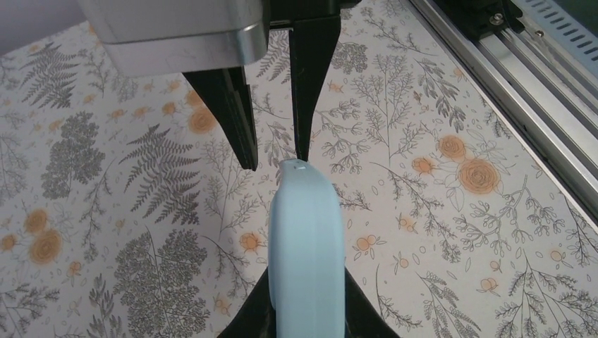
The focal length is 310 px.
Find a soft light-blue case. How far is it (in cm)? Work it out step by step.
Location: (306, 239)
Edge pixels: (269, 248), (343, 248)
Size in pixels = 343 - 269 = 74 px
Real size ≈ 1.7 cm
Distance = focal length * real size / size in pixels = 310 * 1.7 / 74 = 7.1 cm
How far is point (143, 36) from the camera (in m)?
0.074
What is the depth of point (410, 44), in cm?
39.7
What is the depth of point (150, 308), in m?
0.314
